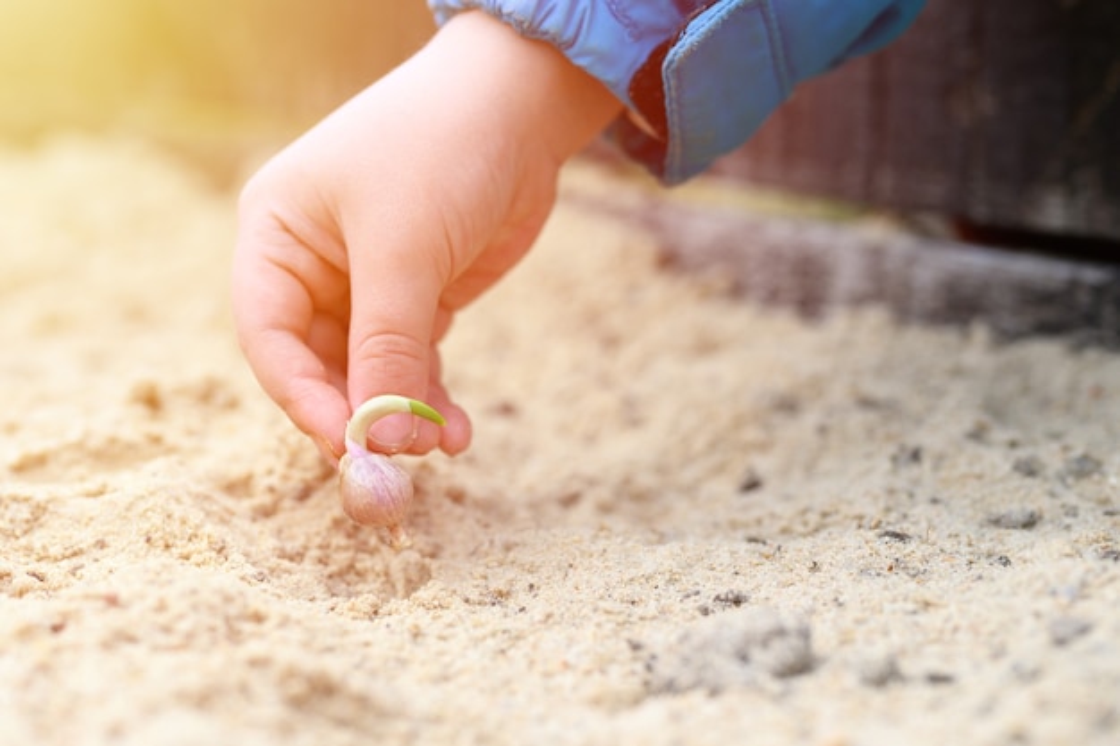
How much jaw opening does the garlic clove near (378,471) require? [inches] about 0.5 in
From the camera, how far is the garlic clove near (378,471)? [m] about 0.338 m
